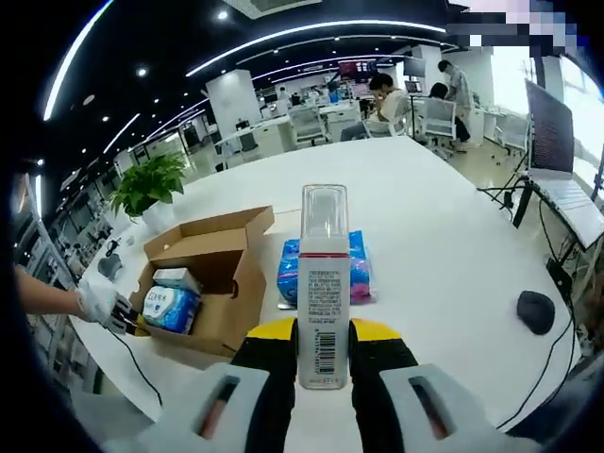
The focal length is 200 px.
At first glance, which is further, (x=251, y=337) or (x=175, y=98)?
(x=175, y=98)

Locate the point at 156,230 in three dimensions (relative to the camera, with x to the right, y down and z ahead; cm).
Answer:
(-68.5, 0.0, 64.3)

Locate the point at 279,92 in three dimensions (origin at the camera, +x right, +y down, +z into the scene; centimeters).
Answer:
(-109.4, -401.8, 473.3)

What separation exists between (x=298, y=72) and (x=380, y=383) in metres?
6.439

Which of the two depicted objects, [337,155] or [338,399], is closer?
[338,399]

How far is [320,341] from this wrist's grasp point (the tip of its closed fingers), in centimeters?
3.8

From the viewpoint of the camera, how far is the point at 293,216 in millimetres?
503

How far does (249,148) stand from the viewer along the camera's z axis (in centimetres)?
393.4

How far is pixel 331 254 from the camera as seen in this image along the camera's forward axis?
10.0cm

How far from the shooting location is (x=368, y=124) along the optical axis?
1.968m

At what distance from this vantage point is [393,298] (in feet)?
0.898

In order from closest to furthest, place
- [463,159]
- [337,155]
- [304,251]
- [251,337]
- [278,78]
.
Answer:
1. [251,337]
2. [304,251]
3. [337,155]
4. [463,159]
5. [278,78]

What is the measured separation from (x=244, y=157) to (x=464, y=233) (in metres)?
4.260

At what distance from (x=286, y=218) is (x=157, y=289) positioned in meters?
0.359

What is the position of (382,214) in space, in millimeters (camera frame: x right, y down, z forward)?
(148, -36, 436)

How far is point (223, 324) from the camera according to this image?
20.0 centimetres

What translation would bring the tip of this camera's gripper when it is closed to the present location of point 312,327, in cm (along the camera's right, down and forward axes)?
(-1.4, -0.6, -3.5)

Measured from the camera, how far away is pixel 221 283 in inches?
13.60

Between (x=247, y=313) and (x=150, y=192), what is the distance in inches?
24.30

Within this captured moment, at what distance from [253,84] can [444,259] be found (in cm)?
639.4

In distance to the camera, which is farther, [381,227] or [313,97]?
[313,97]

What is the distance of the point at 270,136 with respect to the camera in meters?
2.878

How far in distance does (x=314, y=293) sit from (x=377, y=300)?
0.217m

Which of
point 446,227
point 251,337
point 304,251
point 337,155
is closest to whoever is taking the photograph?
point 251,337

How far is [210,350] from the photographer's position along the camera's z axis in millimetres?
225

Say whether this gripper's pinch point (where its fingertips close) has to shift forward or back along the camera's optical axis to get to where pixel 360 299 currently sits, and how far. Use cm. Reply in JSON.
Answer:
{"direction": "forward", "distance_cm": 15.7}

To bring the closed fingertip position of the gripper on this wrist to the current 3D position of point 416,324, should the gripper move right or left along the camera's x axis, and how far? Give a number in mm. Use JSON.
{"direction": "right", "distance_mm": 127}
